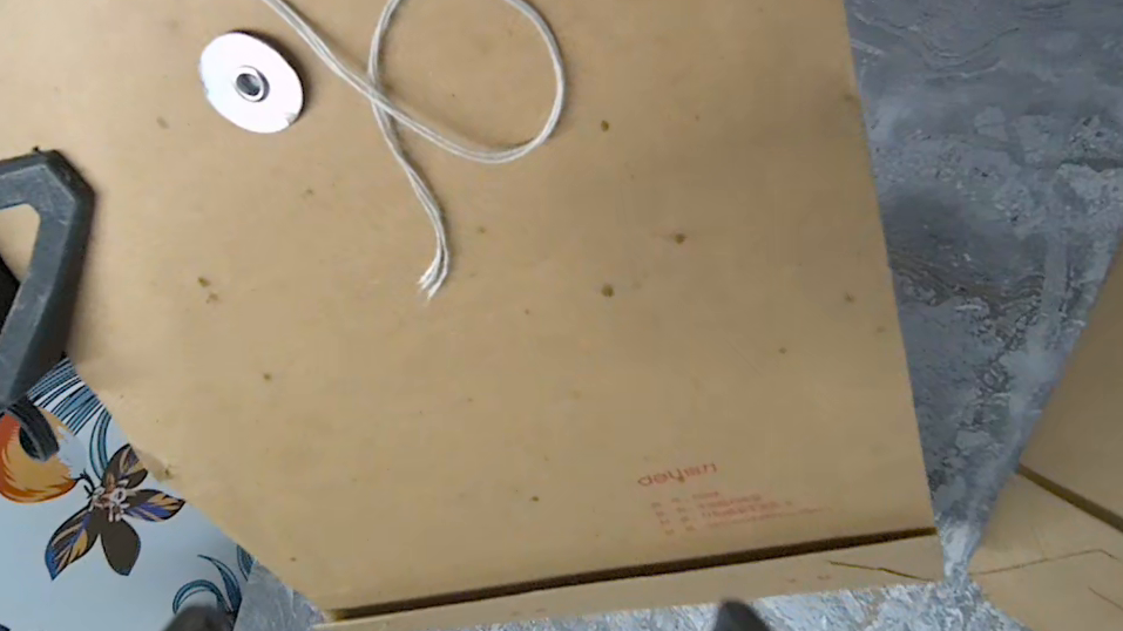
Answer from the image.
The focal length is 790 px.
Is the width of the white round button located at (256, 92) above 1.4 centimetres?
Yes.

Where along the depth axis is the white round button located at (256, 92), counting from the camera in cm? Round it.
19 centimetres from the camera.

